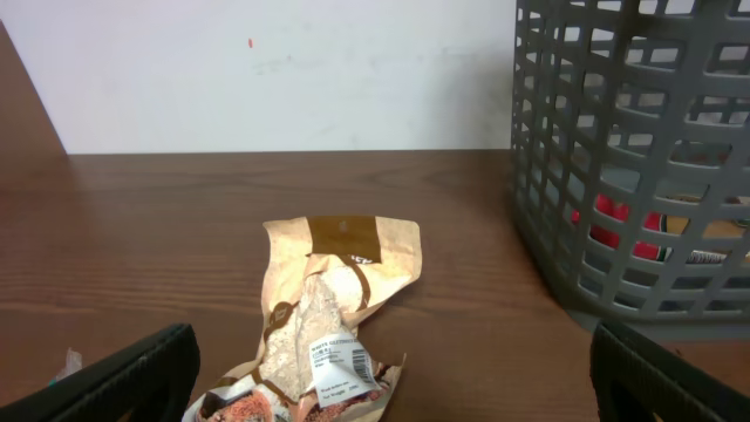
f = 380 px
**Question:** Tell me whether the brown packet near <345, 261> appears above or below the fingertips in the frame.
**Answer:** Above

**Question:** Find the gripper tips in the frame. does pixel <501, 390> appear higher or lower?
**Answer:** Lower

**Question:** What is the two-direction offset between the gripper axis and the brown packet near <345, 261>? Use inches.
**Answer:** Left: 1.1 in; down: 4.4 in

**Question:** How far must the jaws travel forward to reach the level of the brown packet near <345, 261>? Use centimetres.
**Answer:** 20.8 cm

